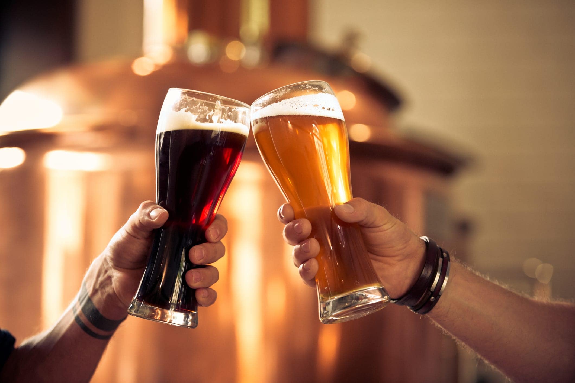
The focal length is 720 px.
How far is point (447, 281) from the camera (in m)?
0.660
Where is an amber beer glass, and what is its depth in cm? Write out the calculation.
Position in the image: (318, 189)
Opposite edges: (286, 86), (358, 317)
Apparent size = sqrt((358 - 286)**2 + (317 - 86)**2) = 242 px
Actual size ~ 20.2 cm
Distance from the camera = focal length * actual size / apparent size = 720 * 20.2 / 242 = 60.1 cm
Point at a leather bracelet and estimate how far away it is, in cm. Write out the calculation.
Position in the image: (423, 278)
Opposite edges: (409, 306), (436, 244)
Apparent size = sqrt((436 - 409)**2 + (306 - 244)**2) = 68 px
Actual size ~ 6.1 cm
Distance from the camera = focal length * actual size / apparent size = 720 * 6.1 / 68 = 64.6 cm
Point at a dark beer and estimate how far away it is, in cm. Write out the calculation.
Position in the image: (186, 206)
Opposite edges: (160, 308), (206, 130)
Apparent size = sqrt((206 - 160)**2 + (308 - 130)**2) = 184 px
Actual size ~ 15.2 cm
Distance from the camera = focal length * actual size / apparent size = 720 * 15.2 / 184 = 59.5 cm
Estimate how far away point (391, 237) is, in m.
0.645
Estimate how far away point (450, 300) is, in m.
0.659
